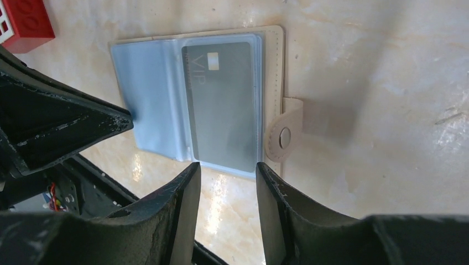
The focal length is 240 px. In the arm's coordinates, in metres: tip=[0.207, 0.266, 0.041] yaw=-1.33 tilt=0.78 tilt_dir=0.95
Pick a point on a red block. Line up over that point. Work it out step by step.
Red block: at (26, 31)
Where the gripper would land: (245, 155)
Offset right in the picture: about -0.248 m
Offset up in the picture: about 0.090 m
Picture right, in the arm's axes = (cos(yaw), sin(yaw)) = (cos(-1.33), sin(-1.33)) = (0.238, -0.971)
Picture up, in the arm's axes = (-sin(yaw), cos(yaw)) = (0.971, 0.238)
Move = offset right * picture right + offset up * picture up = -0.248 * (0.238, -0.971) + 0.090 * (0.971, 0.238) = (0.028, 0.262) m
New position = tip + move = (0.207, 0.266) + (0.028, 0.262) = (0.235, 0.528) m
Distance to move = sqrt(0.028^2 + 0.262^2) = 0.263 m
Lined up before the move (within 0.02 m)? 0.263 >= 0.02, so no
